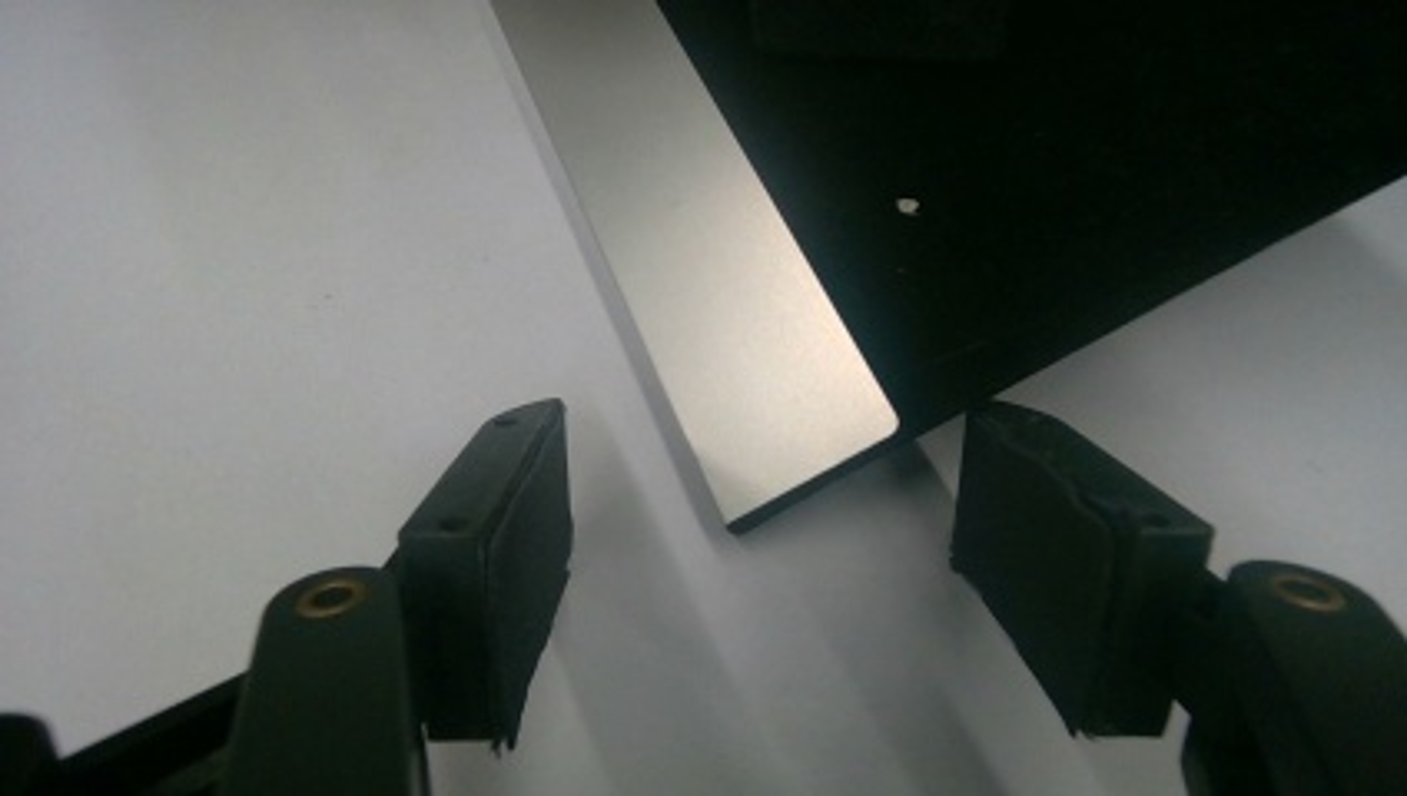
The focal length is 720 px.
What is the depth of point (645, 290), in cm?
12.4
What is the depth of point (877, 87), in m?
0.137
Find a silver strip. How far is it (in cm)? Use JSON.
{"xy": [778, 402], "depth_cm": 11.5}
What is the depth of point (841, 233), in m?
0.119
